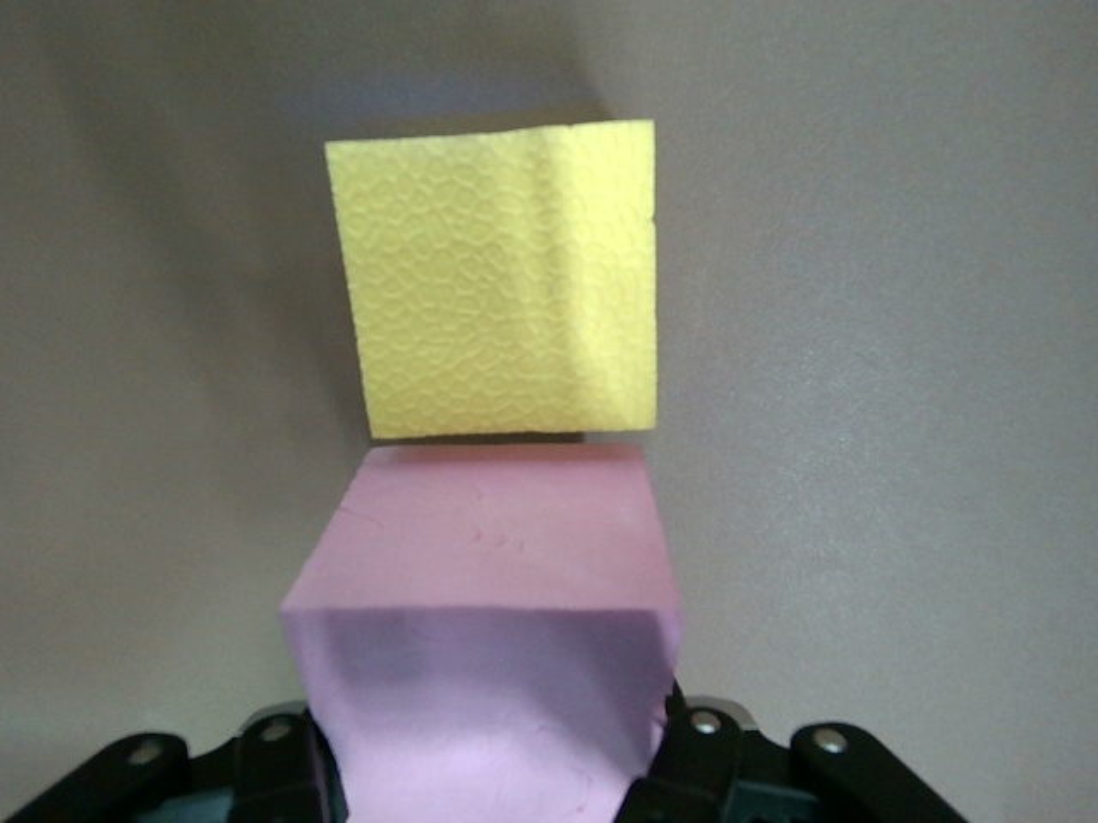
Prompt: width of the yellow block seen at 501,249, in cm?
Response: 6.0

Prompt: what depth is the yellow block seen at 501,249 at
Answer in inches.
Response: 5.0

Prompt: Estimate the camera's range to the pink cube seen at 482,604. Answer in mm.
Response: 114

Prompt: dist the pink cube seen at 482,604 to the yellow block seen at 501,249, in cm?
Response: 6.6

